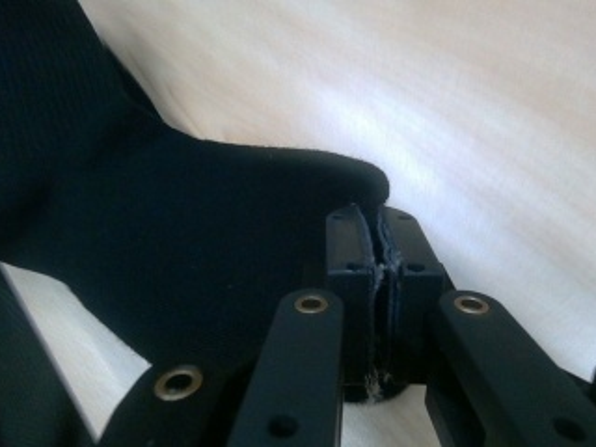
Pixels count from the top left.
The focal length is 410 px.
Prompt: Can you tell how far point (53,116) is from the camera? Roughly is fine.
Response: Around 197 mm.

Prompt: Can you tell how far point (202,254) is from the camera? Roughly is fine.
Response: Around 178 mm.

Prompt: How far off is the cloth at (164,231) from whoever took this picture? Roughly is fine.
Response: Around 186 mm.

